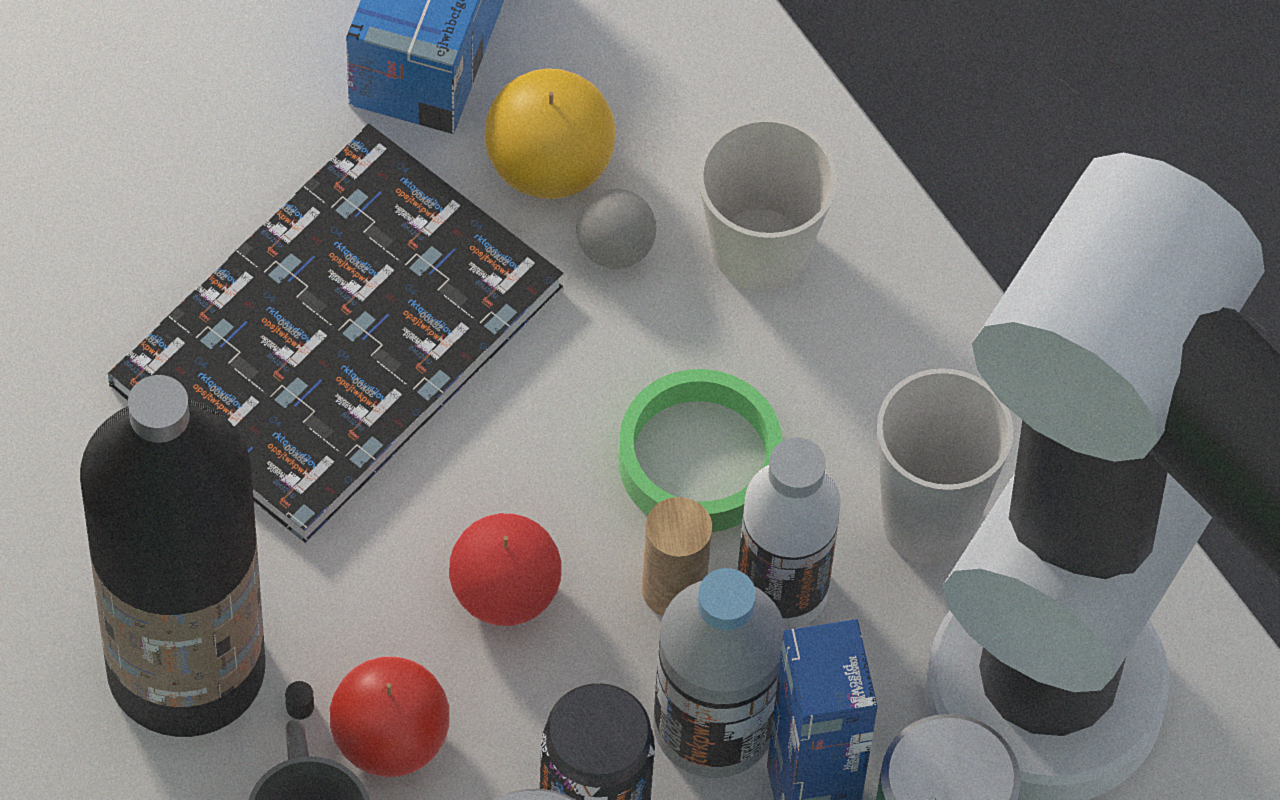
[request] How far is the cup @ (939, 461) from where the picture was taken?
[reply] about 2.99 m
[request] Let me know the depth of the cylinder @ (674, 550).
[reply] about 2.91 m
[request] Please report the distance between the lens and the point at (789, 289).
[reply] about 3.07 m
